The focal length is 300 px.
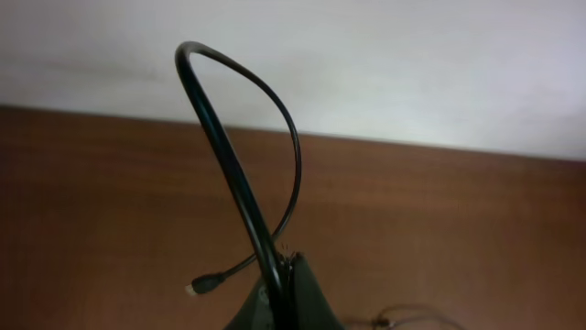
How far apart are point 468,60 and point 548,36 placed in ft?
0.316

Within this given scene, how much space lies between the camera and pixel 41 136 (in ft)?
1.848

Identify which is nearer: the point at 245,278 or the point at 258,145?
the point at 245,278

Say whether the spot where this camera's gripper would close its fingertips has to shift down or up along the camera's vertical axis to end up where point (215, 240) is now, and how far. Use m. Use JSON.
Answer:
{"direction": "down", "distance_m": 0.096}

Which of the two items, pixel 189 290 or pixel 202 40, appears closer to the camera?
pixel 202 40

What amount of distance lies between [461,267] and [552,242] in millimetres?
217

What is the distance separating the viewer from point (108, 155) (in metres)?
0.562

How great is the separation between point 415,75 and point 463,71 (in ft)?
0.240

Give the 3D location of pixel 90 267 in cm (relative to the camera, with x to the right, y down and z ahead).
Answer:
(-32.8, 16.3, 47.4)

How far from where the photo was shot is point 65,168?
1.774 ft

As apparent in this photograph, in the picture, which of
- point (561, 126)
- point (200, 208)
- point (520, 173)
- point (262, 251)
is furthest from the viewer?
point (520, 173)

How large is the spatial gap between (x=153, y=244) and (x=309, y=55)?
401mm

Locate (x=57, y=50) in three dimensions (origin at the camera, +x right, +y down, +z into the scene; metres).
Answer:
(-0.366, -0.178, 0.455)

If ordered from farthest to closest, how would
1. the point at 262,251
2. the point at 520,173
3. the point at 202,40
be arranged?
the point at 520,173 > the point at 202,40 > the point at 262,251

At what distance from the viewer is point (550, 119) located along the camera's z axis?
0.564 metres

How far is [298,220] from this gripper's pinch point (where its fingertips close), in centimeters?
46.1

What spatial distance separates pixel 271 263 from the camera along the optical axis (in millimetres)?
73

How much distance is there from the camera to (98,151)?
1.848ft

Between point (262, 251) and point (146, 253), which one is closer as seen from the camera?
point (262, 251)

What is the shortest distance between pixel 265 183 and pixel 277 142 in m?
0.096

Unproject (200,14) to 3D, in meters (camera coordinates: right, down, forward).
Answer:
(-0.124, -0.201, 0.393)

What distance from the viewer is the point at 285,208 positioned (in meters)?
0.558

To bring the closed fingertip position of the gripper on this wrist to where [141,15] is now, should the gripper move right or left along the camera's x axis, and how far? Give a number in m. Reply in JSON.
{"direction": "left", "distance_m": 0.204}

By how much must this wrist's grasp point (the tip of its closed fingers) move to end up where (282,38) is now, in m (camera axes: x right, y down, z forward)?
(-0.015, -0.215, 0.329)

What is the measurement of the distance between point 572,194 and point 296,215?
62.3 cm

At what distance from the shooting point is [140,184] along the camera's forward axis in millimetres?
545

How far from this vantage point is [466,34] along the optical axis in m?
0.404
